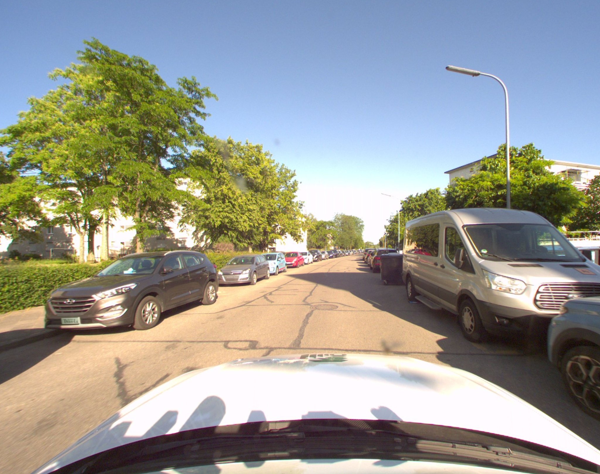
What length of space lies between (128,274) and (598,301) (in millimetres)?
7916

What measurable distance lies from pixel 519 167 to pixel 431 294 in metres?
9.82

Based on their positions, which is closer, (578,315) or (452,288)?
(578,315)

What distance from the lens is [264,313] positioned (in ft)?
23.5

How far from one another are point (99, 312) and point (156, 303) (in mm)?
1114

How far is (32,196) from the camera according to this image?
2258 cm

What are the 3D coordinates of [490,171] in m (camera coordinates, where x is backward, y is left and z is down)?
(-12.67, -8.84, -3.00)

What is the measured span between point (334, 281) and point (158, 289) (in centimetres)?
860

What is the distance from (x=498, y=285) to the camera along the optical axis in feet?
13.2

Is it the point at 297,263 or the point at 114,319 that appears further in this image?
the point at 297,263

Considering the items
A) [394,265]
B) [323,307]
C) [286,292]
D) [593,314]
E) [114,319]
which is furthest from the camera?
[394,265]

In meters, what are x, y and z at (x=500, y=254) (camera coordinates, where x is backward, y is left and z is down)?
(-4.57, -3.40, 0.28)

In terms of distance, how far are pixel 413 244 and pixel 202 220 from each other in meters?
29.6

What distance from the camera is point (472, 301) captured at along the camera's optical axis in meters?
4.37

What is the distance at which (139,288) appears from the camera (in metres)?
6.03

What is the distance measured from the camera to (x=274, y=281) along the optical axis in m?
14.8

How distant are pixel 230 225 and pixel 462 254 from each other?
3099 centimetres

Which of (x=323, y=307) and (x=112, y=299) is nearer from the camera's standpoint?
(x=112, y=299)

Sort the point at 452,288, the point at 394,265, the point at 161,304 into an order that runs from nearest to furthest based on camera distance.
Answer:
the point at 452,288, the point at 161,304, the point at 394,265

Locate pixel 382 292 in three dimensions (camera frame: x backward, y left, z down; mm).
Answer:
(-10030, -2997, 1955)

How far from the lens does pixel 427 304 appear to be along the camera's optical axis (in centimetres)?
620

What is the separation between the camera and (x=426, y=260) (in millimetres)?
6742

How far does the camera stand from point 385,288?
10796 millimetres
